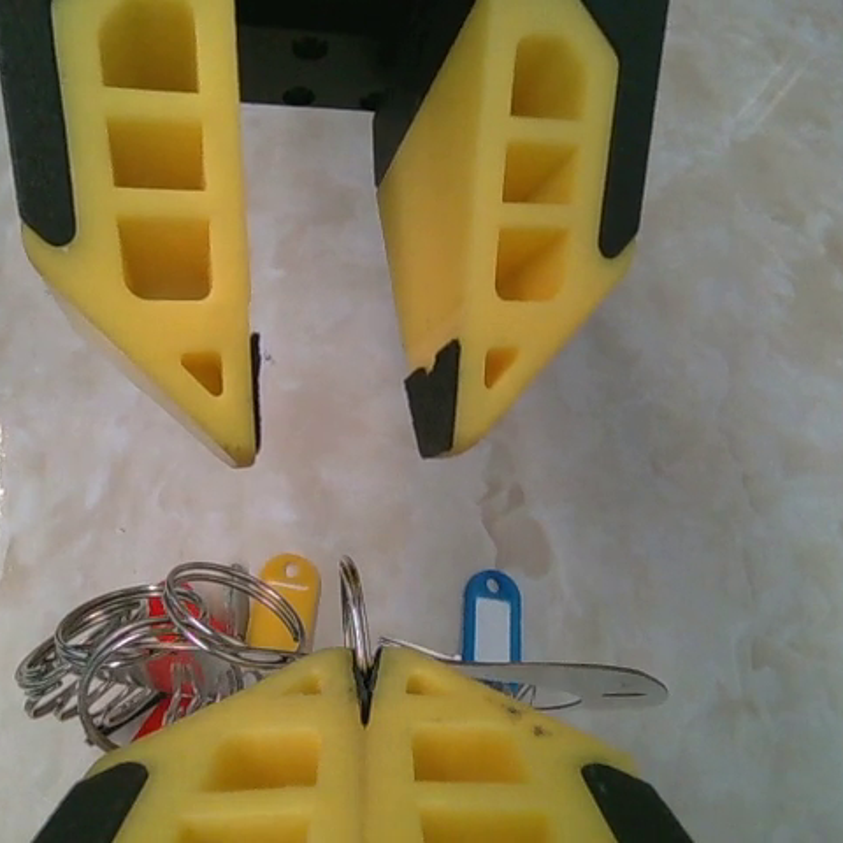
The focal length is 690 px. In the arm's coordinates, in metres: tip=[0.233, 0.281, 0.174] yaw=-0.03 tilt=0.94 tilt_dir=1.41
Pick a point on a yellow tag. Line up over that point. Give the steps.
Yellow tag: at (290, 575)
Where the gripper would land: (282, 746)
Offset right in the image ≈ -0.001 m
Offset up in the image ≈ 0.057 m
Image right, in the arm's axes = (cos(yaw), sin(yaw)) = (cos(-0.03), sin(-0.03)) = (1.000, -0.030)
Image up, in the arm's axes = (-sin(yaw), cos(yaw)) = (0.030, 1.000)
Move = offset right × image right + offset up × image up = -0.001 × (1.000, -0.030) + 0.057 × (0.030, 1.000) = (0.001, 0.057) m
Goal = tip + move = (0.233, 0.281) + (0.001, 0.057) = (0.234, 0.338) m
Distance to move = √(0.001² + 0.057²) = 0.057 m
Lined up already (within 0.02 m)? 0.057 ≥ 0.02, so no
